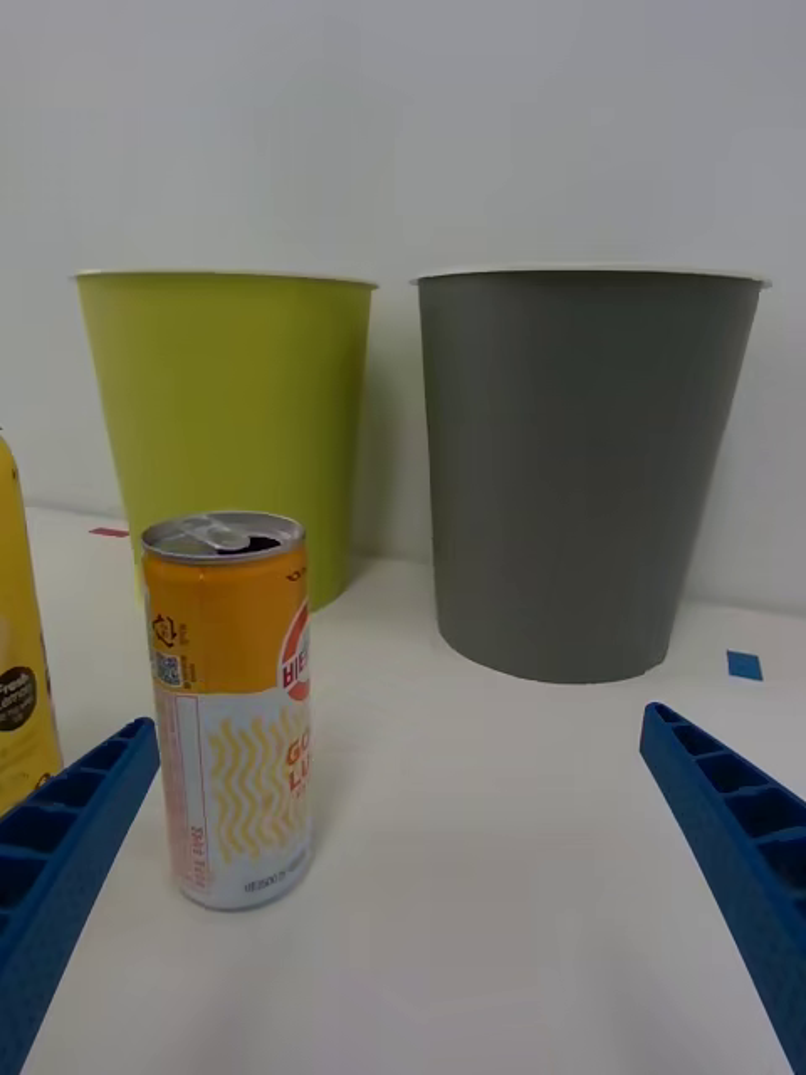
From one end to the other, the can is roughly 14 cm.
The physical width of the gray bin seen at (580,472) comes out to 17 cm.
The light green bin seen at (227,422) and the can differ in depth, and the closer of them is the can.
